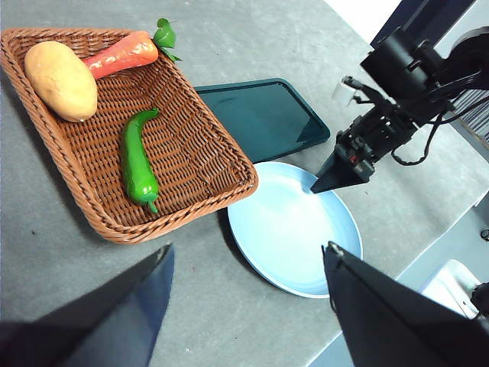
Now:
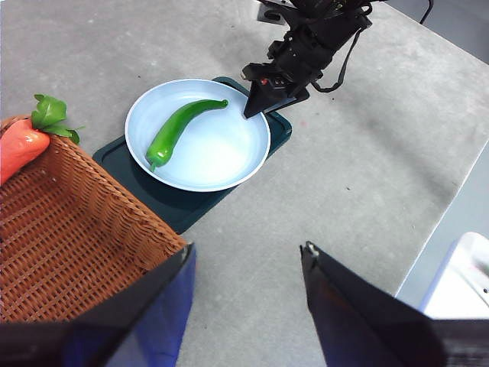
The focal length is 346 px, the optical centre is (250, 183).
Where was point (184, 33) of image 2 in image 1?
[256, 40]
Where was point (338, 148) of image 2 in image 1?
hidden
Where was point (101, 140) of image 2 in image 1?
hidden
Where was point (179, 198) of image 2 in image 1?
hidden
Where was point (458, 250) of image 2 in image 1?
[445, 268]
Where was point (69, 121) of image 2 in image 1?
hidden
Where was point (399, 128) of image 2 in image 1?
[409, 168]
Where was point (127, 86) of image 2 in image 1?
[207, 57]
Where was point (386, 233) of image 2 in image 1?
[392, 235]
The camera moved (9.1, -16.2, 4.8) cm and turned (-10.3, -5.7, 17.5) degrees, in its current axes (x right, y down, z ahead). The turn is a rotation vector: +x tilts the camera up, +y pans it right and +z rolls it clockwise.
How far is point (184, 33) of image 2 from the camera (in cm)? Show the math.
Match in image 1: (256, 40)
Lens distortion: small
Without the rotation = (256, 40) rotated by (10.3, 5.7, -17.5) degrees = (235, -39)
Parallax in y = -39 − 33 = -72 px
Pixels from centre = -39 − 183 = -222 px
Depth = (focal length × move down − pixels from centre × move ahead) ÷ parallax = (346 × (-16.2) − (-222) × 4.8) ÷ (-72) = (-5605.2 − (-1065.6)) ÷ (-72) = -4539.6 ÷ (-72) = 63.1 cm
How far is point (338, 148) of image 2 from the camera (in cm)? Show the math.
Match in image 1: hidden, so can't triangulate
Estimated depth ≈ 54.9 cm
